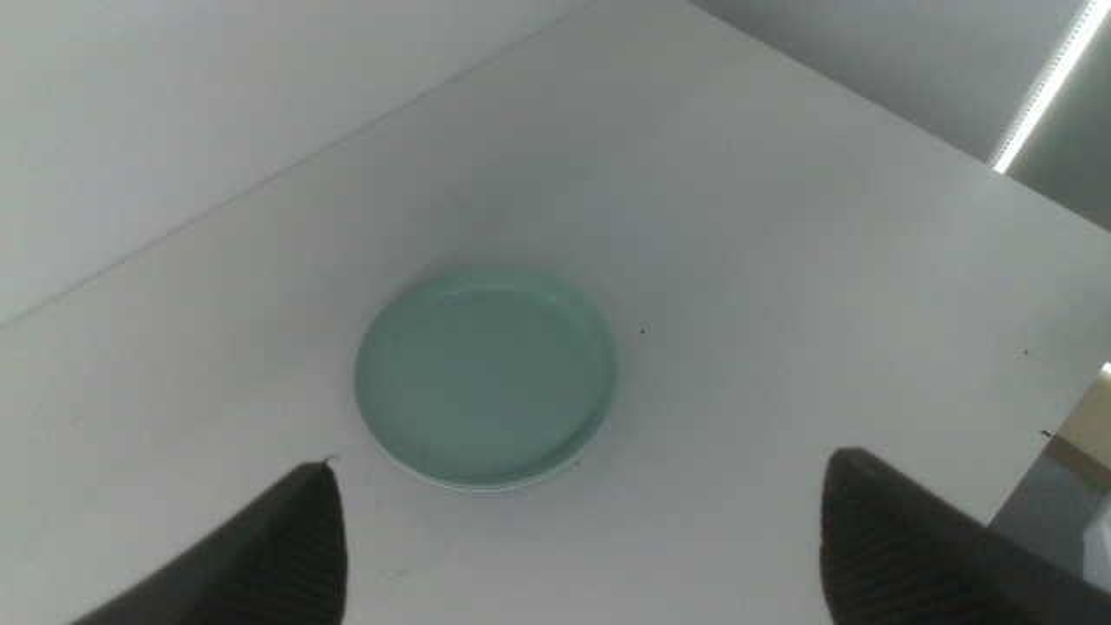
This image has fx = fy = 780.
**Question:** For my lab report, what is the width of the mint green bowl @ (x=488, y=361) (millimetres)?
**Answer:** Just about 185 mm.

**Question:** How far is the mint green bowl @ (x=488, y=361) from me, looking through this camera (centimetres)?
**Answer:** Close to 58 cm.

